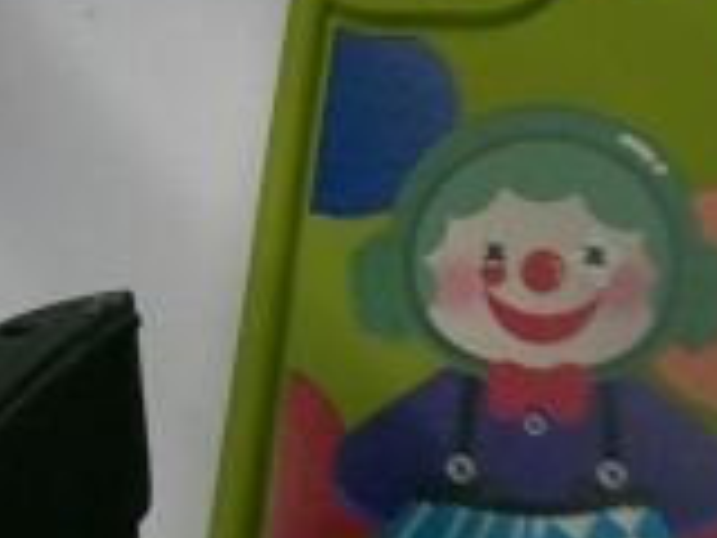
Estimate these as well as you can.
(1) How long would a straight line from the case seen at (544, 325) to pixel (226, 423) be? A rough figure will do.
Solution: Just about 41 millimetres.
(2) From this vantage point, how far off is the case seen at (544, 325)? A rough figure will do.
Solution: 120 millimetres or so.
(3) If I'm looking through this camera, how far away is pixel (687, 307)? A rough figure will do.
Solution: Its depth is about 117 millimetres.
(4) what is distance of pixel (607, 141) to the camera
A rough figure will do.
Solution: Depth: 128 millimetres.
